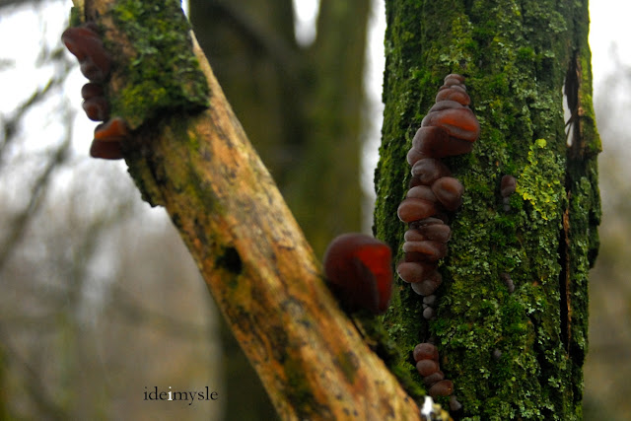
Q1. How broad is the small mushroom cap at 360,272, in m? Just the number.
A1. 0.034

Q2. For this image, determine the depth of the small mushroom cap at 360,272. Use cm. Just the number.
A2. 40.4

